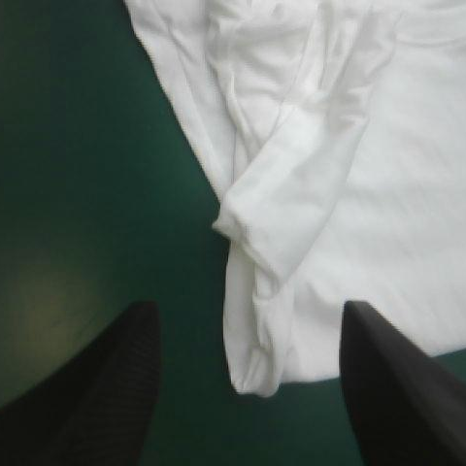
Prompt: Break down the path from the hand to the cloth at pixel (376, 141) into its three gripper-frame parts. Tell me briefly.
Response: Estimate: 79 mm right, 6 mm up and 191 mm forward.

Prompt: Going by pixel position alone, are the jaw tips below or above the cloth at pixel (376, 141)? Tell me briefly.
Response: The jaw tips appear below the cloth at pixel (376, 141) in the photo.

